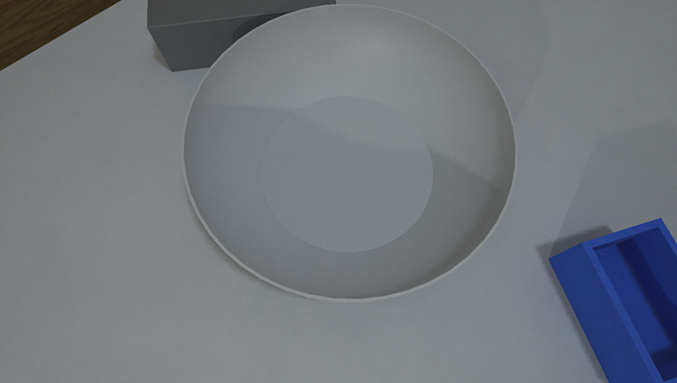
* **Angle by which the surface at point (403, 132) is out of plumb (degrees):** 90
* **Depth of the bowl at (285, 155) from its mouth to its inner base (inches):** 2
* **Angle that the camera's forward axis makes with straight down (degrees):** 22
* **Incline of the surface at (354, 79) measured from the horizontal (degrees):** 39
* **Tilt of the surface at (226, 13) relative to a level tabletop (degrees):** 2
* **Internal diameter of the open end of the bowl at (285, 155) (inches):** 9
